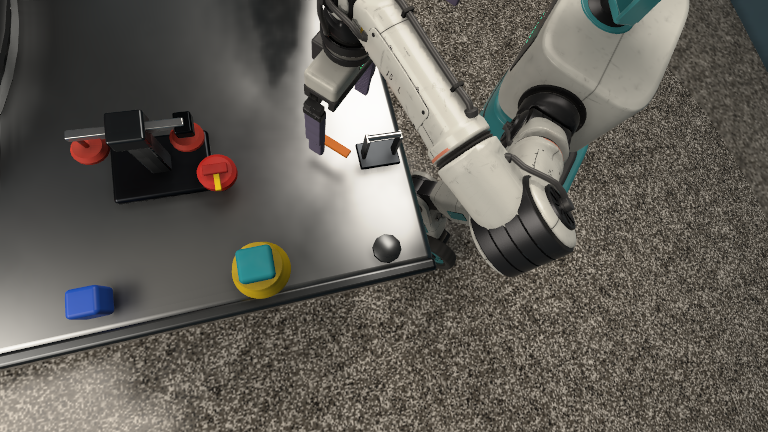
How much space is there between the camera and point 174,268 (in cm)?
70.4

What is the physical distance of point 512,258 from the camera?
359 millimetres

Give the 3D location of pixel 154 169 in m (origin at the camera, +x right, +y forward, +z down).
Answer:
(-0.432, 0.708, -0.088)

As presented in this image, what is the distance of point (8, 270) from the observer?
2.158 ft

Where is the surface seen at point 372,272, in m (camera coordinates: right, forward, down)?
(-0.023, 0.767, 0.115)

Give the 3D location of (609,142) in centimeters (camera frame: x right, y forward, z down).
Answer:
(121.1, 202.1, -39.5)

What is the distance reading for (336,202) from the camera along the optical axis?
2.596 feet

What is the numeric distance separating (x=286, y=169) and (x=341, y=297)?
2.936ft

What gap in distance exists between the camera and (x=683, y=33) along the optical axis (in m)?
2.339

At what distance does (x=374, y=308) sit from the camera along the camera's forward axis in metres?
1.582

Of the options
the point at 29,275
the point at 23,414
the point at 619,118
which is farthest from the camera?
the point at 23,414

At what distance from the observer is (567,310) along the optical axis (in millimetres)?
1729

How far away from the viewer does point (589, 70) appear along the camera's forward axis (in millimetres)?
591

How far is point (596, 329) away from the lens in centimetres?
172.9

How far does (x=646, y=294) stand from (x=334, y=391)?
5.039ft

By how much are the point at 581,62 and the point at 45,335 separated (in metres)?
0.996

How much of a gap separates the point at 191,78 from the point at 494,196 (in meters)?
0.746

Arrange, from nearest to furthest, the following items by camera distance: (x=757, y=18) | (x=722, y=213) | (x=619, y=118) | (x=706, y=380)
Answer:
(x=619, y=118)
(x=706, y=380)
(x=722, y=213)
(x=757, y=18)

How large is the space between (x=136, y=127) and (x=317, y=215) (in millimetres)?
342

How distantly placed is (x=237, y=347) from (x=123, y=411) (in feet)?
1.387

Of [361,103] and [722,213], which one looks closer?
[361,103]

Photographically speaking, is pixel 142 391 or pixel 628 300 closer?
pixel 142 391

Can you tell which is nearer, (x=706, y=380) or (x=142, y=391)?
(x=142, y=391)
